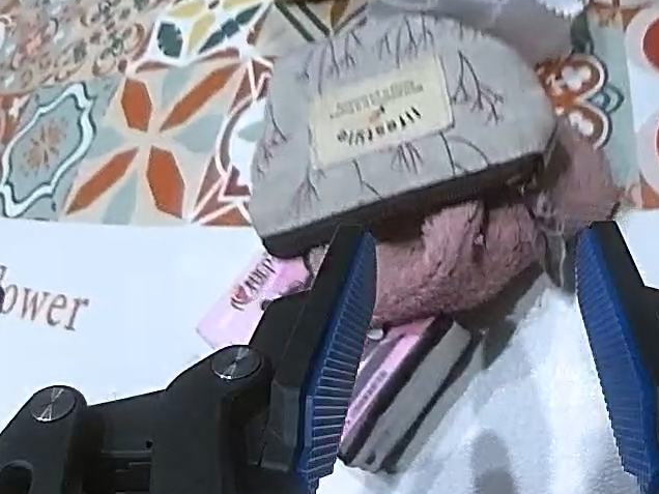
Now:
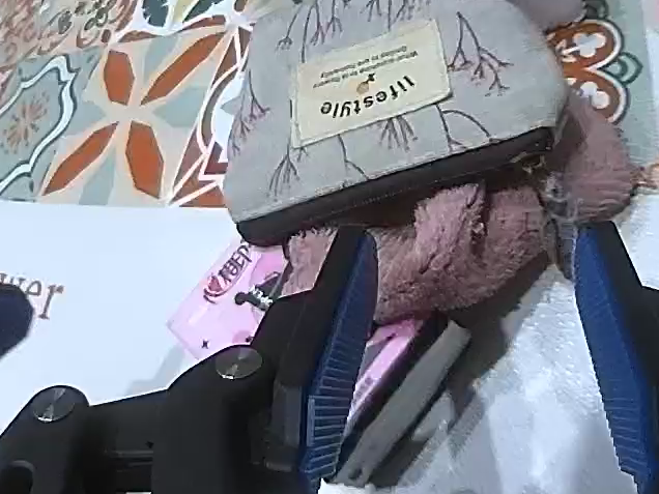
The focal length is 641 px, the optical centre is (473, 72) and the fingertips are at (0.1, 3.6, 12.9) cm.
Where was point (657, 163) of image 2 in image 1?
[636, 183]
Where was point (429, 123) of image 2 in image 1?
[434, 149]
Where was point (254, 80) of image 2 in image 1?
[275, 110]
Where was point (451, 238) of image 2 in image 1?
[455, 248]
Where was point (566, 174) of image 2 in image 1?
[554, 193]
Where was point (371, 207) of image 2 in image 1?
[383, 223]
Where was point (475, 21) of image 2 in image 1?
[474, 59]
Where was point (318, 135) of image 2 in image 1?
[335, 159]
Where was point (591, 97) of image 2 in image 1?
[577, 126]
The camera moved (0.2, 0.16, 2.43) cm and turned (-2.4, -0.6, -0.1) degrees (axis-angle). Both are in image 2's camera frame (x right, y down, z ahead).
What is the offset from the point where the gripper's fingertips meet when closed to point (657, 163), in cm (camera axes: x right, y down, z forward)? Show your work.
In image 1: (636, 183)
Lens distortion: small
Without the rotation = (636, 183) rotated by (2.4, 0.6, 0.1) degrees = (642, 156)
Parallax in x = 642 - 657 = -15 px
Pixels from centre = 642 - 473 = 169 px
Depth = (focal length · move right - pixels from centre · move ahead) / parallax = (641 · 0.2 - 169 · 2.43) / (-15) = (128.2 - 410.67) / (-15) = -282.47 / (-15) = 18.8 cm
Right of the camera ≈ 5.6 cm
Down from the camera ≈ 2.8 cm
Offset = (right, down, depth) - fingertips = (5.6, 2.8, 18.8) - (0.1, 3.6, 12.9) = (5.5, -0.8, 5.9) cm
Between the fingers? no
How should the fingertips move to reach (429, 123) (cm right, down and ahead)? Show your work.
In image 1: (434, 149)
Lens distortion: small
Without the rotation = (434, 149) rotated by (2.4, 0.6, 0.1) degrees = (441, 122)
Parallax in x = 441 - 429 = 12 px
Pixels from centre = 441 - 473 = -32 px
Depth = (focal length · move right - pixels from centre · move ahead) / parallax = (641 · 0.2 - (-32) · 2.43) / 12 = (128.2 - (-77.76)) / 12 = 205.96 / 12 = 17.2 cm
Right of the camera = (x - centre x) · depth / focal length = (429 - 473) · 17.2 / 641 = -1.2 cm
Down from the camera = (y - centre y) · depth / focal length = (123 - 72) · 17.2 / 641 = 1.4 cm
Offset = (right, down, depth) - fingertips = (-1.2, 1.4, 17.2) - (0.1, 3.6, 12.9) = (-1.3, -2.2, 4.3) cm
Between the fingers? no
